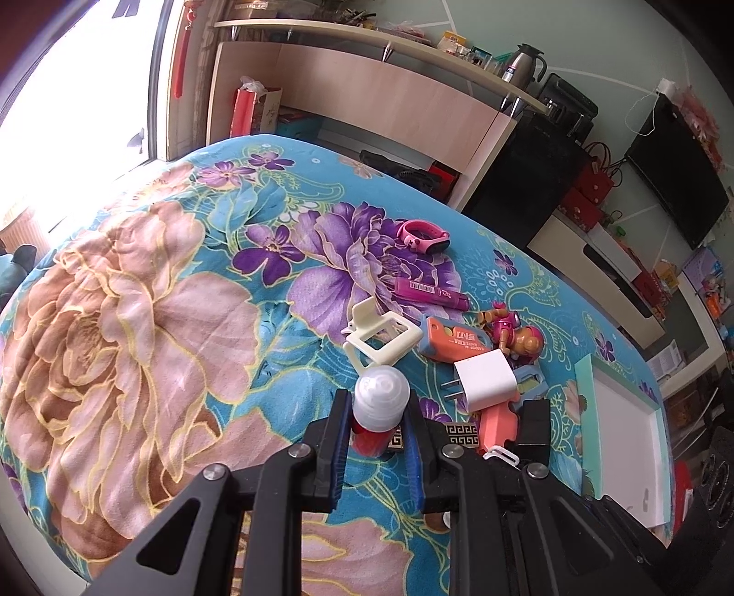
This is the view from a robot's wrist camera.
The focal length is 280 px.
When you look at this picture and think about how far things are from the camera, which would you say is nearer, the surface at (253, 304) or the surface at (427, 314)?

The surface at (253, 304), by the look of it.

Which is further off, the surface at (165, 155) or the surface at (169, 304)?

I think the surface at (165, 155).

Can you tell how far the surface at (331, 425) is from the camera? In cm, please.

That's 9.0 centimeters.

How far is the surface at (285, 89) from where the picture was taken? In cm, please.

Approximately 110.6 centimeters.

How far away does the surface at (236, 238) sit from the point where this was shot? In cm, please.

Roughly 23.2 centimeters.

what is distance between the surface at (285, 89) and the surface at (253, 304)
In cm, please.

It comes to 161.6 centimeters.

